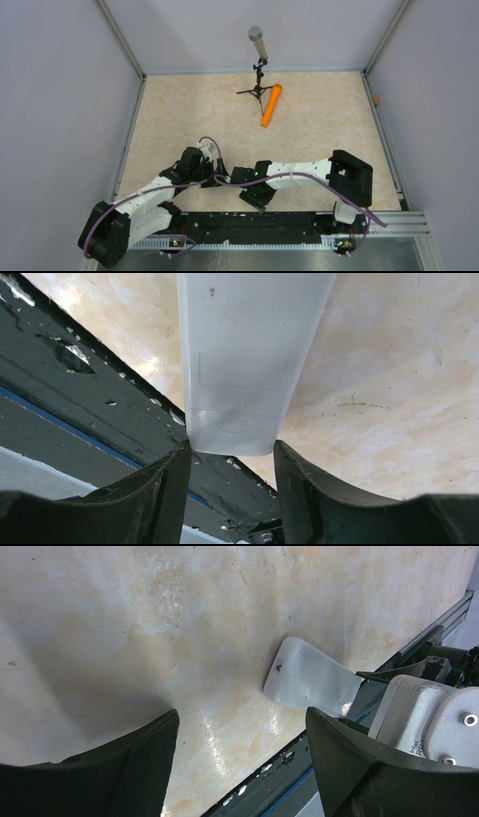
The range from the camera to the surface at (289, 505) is 4.1 inches.
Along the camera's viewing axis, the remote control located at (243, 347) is 3.8 inches out.
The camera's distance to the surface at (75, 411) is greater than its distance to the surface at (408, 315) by 1.6 inches.
